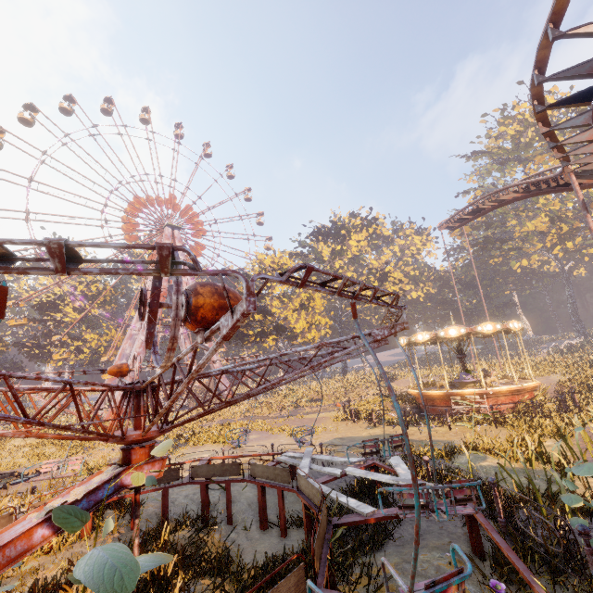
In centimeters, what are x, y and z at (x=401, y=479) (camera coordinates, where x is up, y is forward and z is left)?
(-390, 632, -224)

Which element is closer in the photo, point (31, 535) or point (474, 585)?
point (31, 535)

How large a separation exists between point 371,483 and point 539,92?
11311mm

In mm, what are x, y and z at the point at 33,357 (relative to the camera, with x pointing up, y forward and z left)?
(-9070, 44312, 39258)

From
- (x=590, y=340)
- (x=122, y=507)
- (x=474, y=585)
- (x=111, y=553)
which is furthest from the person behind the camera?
(x=590, y=340)

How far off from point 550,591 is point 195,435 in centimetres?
1743

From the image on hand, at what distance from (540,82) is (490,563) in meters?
9.85

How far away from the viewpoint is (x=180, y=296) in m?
2.05

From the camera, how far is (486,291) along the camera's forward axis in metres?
57.7

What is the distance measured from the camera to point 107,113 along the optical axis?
45.1m

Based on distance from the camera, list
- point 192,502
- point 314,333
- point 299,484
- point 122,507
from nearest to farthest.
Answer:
point 299,484, point 122,507, point 192,502, point 314,333

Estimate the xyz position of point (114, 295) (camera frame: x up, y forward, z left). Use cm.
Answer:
(23, 4869, 2990)

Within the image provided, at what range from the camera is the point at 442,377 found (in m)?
19.2

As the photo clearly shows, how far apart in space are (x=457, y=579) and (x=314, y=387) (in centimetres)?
3778

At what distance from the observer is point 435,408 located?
19.0 metres

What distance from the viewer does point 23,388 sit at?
412cm

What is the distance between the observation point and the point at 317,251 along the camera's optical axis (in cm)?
5041

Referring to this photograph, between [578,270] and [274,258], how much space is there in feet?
197

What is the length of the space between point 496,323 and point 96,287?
51448mm

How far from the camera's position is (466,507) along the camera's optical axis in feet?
13.2

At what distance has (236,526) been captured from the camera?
808cm

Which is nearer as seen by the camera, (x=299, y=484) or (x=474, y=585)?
(x=474, y=585)

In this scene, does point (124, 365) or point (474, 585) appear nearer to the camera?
point (474, 585)
